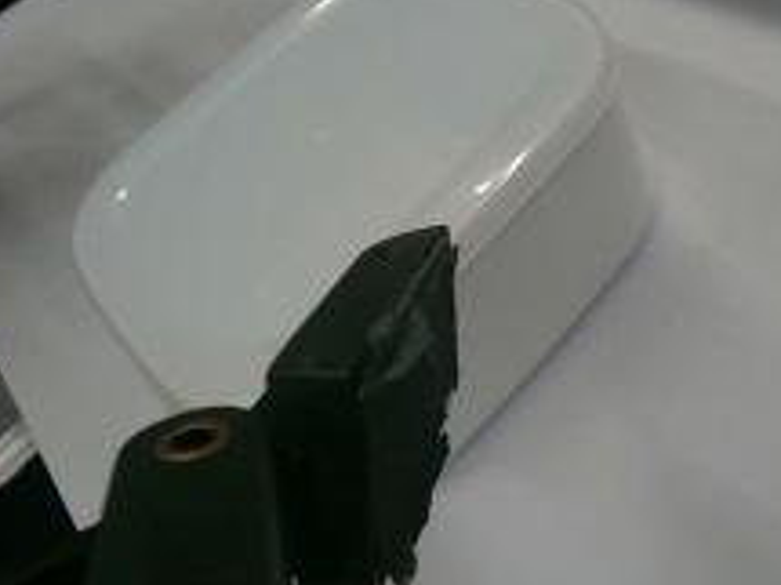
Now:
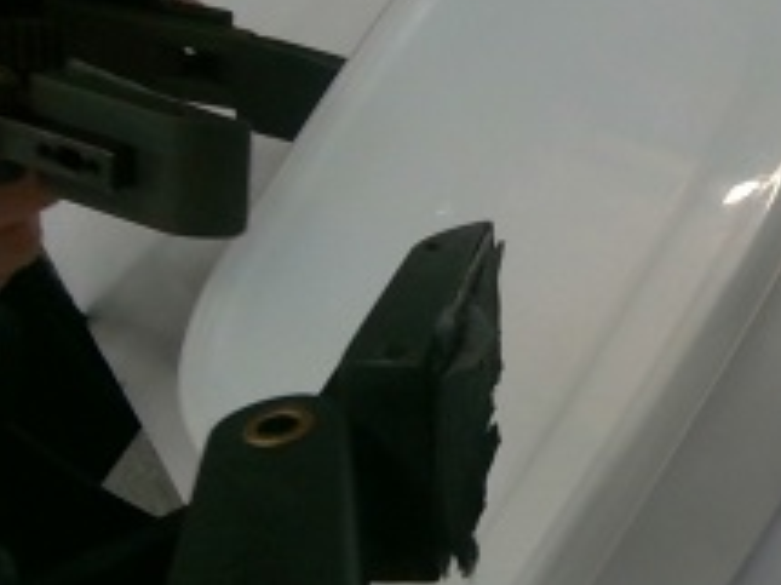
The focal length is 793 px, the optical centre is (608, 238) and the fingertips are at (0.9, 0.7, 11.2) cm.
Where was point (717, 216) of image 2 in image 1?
[482, 177]
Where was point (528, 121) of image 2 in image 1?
[379, 100]
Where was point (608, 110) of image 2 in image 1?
[432, 105]
